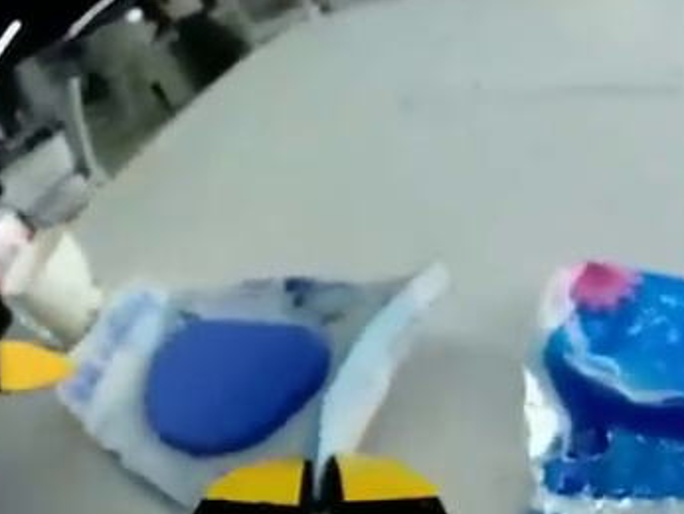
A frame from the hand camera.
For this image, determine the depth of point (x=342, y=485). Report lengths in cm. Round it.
The depth is 9 centimetres.
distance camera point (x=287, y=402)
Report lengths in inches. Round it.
The camera is 6 inches from point (x=287, y=402).
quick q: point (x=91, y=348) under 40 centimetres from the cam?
yep
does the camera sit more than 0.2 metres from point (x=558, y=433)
nope
